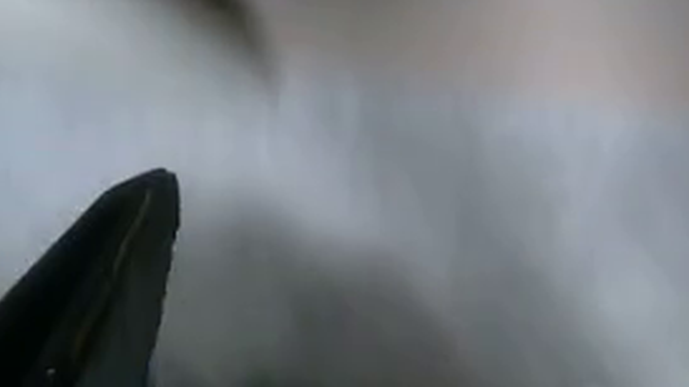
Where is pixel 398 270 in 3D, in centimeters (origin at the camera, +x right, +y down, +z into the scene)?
(4.4, 6.2, 65.6)

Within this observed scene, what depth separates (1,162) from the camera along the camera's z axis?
2.435 ft

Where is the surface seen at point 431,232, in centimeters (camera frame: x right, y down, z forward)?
(6.9, 3.1, 65.0)

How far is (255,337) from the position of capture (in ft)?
2.236

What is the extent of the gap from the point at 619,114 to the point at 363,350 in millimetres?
274

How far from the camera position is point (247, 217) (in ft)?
2.255

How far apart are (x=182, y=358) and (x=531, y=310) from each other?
291 mm

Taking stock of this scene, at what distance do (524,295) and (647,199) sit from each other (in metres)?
0.120

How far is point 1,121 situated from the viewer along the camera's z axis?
74.2 centimetres

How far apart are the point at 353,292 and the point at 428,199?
96mm

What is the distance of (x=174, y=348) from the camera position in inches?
27.62

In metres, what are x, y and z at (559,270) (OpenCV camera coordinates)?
(0.167, 0.060, 0.625)

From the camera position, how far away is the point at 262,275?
68.2 cm

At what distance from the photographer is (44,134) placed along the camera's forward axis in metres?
0.733

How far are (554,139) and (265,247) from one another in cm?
24.8

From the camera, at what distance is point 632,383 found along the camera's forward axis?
2.000ft

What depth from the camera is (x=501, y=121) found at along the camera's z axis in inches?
25.05

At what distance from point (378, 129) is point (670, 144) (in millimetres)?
226
